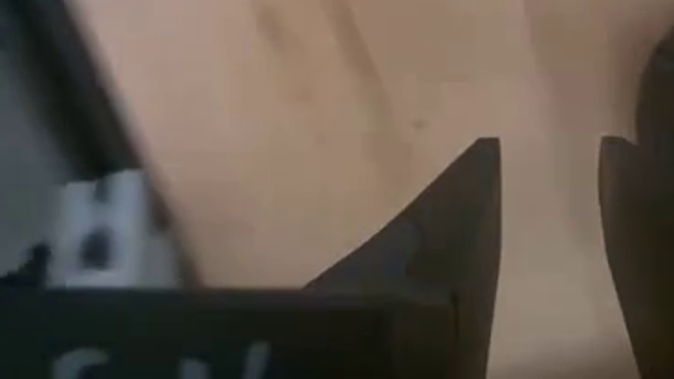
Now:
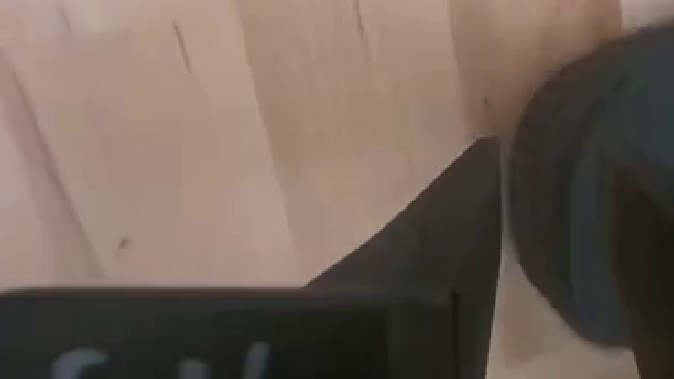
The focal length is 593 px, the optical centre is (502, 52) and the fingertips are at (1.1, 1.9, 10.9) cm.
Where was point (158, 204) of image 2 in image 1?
[446, 91]
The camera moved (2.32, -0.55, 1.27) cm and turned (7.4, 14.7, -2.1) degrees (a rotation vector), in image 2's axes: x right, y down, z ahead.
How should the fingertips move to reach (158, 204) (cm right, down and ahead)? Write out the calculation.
In image 1: (446, 91)
Lens distortion: small
Without the rotation = (446, 91) rotated by (-7.4, -14.7, 2.1) degrees = (279, 169)
Shift in x = 279 - 158 = 121 px
Pixels from centre = 279 - 502 = -223 px
Depth = (focal length * move right - pixels from centre * move ahead) / shift = (593 * 2.32 - (-223) * 1.27) / 121 = (1375.76 - (-283.21)) / 121 = 1658.97 / 121 = 13.7 cm
Right of the camera = (x - centre x) * depth / focal length = (158 - 502) * 13.7 / 593 = -7.9 cm
Down from the camera = (y - centre y) * depth / focal length = (204 - 52) * 13.7 / 593 = 3.5 cm
From the fingertips = (right, down, depth) - fingertips = (-7.9, 3.5, 13.7) - (1.1, 1.9, 10.9) = (-9.0, 1.6, 2.8) cm
Between the fingers? no
